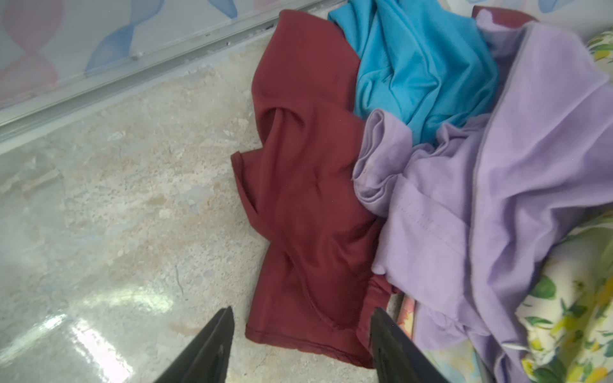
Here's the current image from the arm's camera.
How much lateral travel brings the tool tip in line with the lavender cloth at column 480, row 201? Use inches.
4.8 to the right
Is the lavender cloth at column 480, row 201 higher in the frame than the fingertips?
yes
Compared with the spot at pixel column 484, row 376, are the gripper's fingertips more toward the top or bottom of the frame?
top
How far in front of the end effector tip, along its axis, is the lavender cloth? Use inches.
2.6
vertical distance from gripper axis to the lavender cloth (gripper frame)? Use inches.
0.8 up
